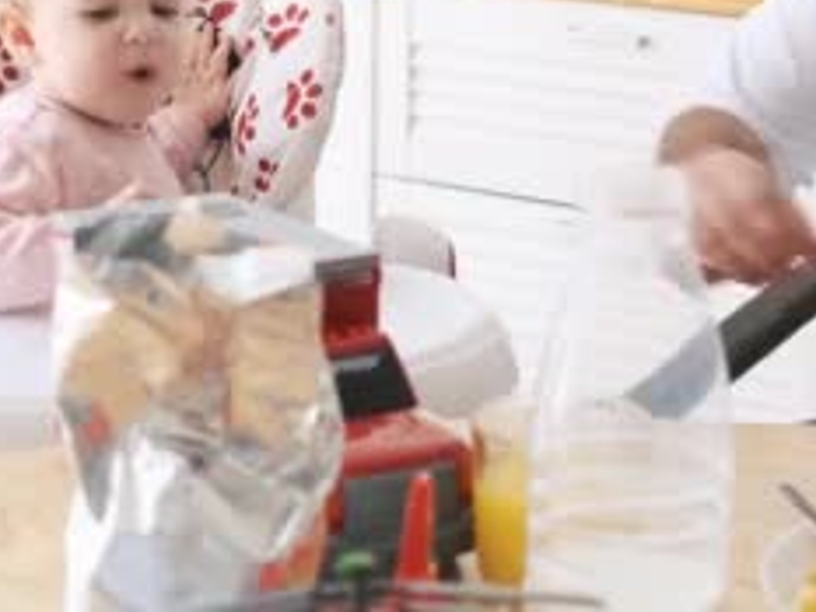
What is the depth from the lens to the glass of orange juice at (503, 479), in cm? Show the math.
Opposite edges: (500, 398), (500, 585)
True size parallel to the image plane ≈ 9.0 cm
Size in pixels = 585 - 398 = 187 px
Focal length ≈ 2200 px
Depth = focal length · true size / size in pixels = 2200 · 9.0 / 187 = 105.9 cm
